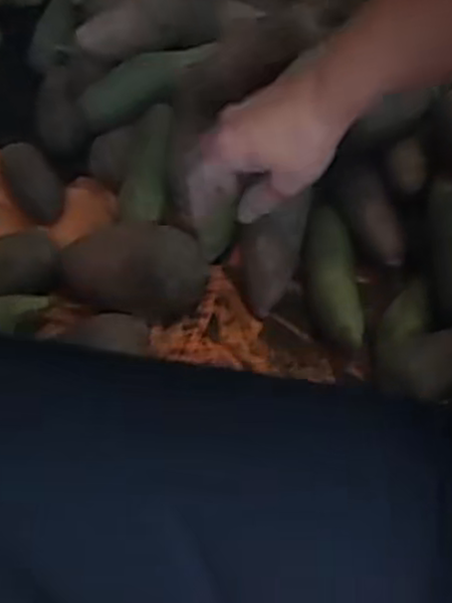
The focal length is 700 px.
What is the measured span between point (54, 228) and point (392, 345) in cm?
44.2

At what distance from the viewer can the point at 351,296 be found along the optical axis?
0.758 meters

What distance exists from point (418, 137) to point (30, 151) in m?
0.467

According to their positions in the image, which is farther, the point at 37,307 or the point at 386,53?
the point at 37,307

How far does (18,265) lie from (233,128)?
40.9cm

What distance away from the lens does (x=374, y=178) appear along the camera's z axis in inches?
31.20

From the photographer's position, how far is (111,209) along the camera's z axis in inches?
36.54

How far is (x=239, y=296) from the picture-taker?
0.835m

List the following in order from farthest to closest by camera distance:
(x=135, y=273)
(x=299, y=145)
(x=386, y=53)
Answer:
(x=135, y=273) > (x=299, y=145) > (x=386, y=53)

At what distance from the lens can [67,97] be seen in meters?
0.945

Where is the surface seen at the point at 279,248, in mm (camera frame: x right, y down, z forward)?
(63, -59, 833)

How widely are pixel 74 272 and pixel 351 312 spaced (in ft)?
0.990

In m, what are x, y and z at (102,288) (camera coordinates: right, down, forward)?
(-0.130, -0.011, 0.780)

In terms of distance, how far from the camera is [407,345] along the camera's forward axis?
2.381 ft

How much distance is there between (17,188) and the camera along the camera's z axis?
3.062 feet

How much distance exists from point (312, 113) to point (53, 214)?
0.545 metres

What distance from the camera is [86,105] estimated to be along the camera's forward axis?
0.908 m

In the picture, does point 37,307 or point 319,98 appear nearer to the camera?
point 319,98

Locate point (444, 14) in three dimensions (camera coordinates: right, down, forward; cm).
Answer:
(11.8, -15.1, 39.8)

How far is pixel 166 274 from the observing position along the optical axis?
766mm

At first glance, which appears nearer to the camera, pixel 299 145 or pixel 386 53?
pixel 386 53

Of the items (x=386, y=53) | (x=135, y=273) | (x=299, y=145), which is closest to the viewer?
(x=386, y=53)

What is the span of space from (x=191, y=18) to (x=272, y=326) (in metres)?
0.398
